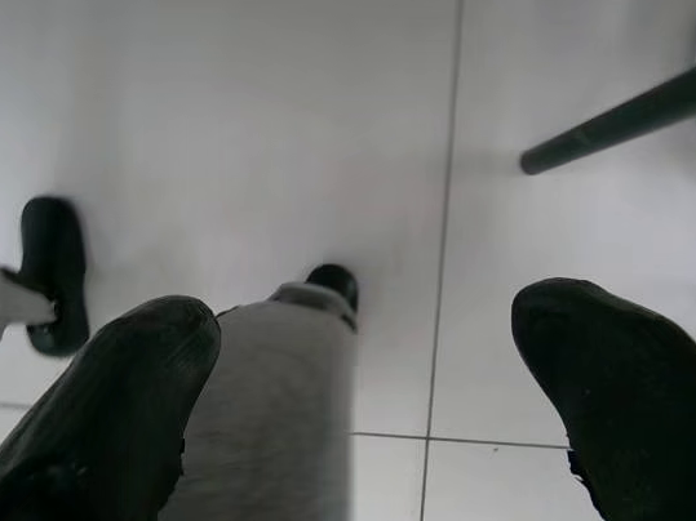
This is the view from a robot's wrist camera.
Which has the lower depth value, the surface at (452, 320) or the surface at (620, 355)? The surface at (620, 355).
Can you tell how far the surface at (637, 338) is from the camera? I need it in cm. About 7.4 cm.
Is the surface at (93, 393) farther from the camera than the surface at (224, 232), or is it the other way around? The surface at (224, 232).
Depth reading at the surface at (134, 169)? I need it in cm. About 58.0 cm.
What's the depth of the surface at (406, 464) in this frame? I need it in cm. About 61.4 cm.
